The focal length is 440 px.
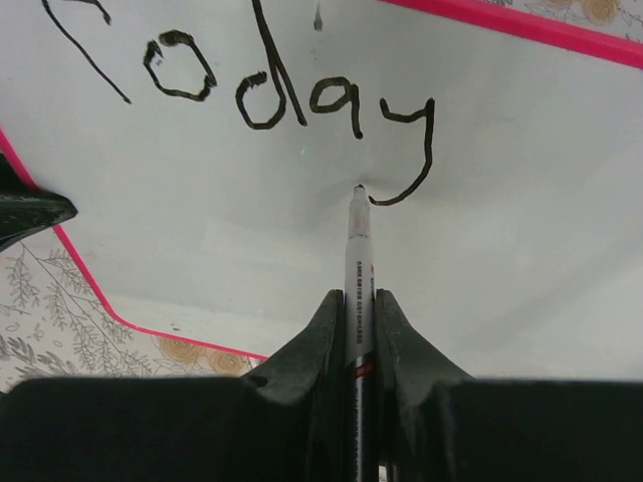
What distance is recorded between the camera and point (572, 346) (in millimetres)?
247

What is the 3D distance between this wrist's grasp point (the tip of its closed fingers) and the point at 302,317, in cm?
14.8

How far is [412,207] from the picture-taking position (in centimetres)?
18.6

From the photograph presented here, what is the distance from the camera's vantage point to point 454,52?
0.130 m

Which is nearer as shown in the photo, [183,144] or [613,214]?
[613,214]

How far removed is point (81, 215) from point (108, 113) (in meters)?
0.086

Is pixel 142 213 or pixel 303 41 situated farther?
pixel 142 213

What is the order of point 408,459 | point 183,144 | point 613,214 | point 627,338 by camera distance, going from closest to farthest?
1. point 408,459
2. point 613,214
3. point 183,144
4. point 627,338

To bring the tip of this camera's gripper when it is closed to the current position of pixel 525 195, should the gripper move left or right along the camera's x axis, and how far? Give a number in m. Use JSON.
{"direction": "right", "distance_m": 0.068}

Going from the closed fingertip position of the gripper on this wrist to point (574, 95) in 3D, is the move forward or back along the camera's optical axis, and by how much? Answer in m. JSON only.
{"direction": "back", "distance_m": 0.019}

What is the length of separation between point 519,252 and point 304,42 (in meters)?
0.129

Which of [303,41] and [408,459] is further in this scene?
[303,41]

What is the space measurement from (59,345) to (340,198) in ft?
1.064

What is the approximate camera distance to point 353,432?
93mm

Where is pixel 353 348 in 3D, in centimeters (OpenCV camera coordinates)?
(0.8, 2.7, 11.0)

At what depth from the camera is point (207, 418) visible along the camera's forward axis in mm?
33

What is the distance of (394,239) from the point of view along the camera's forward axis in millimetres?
205

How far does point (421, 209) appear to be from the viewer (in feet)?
0.608

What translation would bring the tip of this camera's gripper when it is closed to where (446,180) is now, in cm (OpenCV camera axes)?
(3.6, -4.4, 2.1)

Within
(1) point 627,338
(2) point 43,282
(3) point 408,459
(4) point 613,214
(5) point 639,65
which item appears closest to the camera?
(3) point 408,459

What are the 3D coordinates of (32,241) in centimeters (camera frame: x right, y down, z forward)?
(-23.8, 0.1, 38.1)

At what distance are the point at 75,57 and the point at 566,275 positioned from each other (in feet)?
0.736

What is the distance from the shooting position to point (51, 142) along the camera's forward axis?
8.12 inches

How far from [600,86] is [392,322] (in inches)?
3.85

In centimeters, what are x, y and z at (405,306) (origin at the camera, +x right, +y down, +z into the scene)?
(5.0, 3.9, 25.2)

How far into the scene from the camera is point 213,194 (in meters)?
0.210

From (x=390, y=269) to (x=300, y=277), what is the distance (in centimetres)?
5.4
